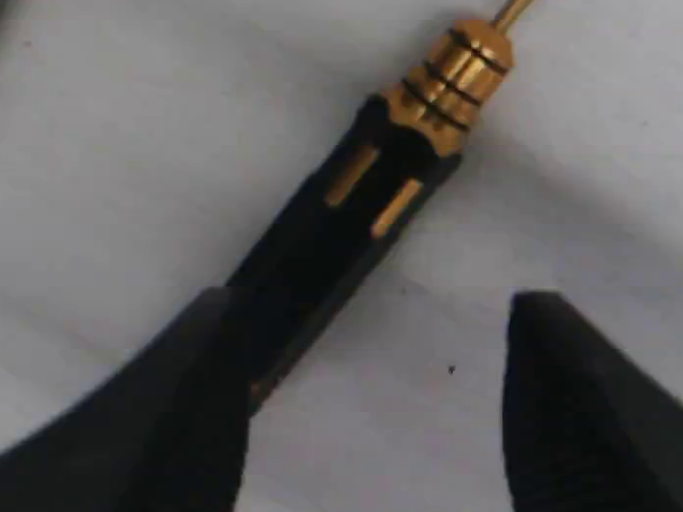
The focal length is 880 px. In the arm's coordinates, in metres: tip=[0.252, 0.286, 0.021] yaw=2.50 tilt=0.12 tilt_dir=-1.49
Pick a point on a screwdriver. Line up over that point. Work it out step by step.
Screwdriver: pixel (371, 193)
Going straight down, the gripper lands at: (392, 255)
Offset right in the image ≈ -0.004 m
Offset up in the image ≈ 0.016 m
Image right, in the arm's axes = (cos(yaw), sin(yaw)) = (cos(2.50), sin(2.50)) = (-0.801, 0.598)
Image up, in the arm's axes = (-sin(yaw), cos(yaw)) = (-0.598, -0.801)
Move = offset right × image right + offset up × image up = -0.004 × (-0.801, 0.598) + 0.016 × (-0.598, -0.801) = (-0.006, -0.015) m
Target = tip + move = (0.252, 0.286) + (-0.006, -0.015) = (0.246, 0.271) m
Length of the move = √((-0.006)² + (-0.015)²) = 0.016 m
Lined up before moving (within 0.02 m)? 0.016 < 0.02, so yes
